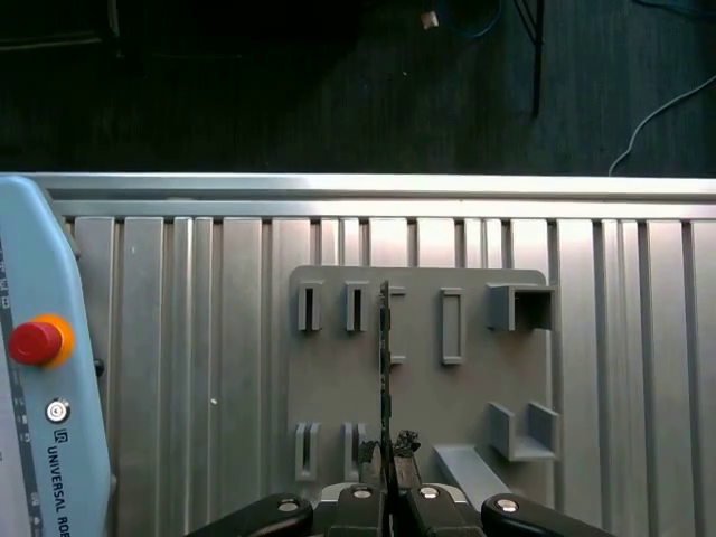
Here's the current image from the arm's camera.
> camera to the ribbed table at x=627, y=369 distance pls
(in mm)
365 millimeters from the camera.
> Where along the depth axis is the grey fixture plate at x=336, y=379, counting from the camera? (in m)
Maybe 0.349 meters.
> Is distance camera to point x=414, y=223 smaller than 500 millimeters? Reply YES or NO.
YES
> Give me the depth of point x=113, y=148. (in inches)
Around 44.6 inches.
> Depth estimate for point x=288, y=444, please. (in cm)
34.8 centimeters or so.
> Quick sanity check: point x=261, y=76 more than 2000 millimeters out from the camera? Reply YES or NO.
NO
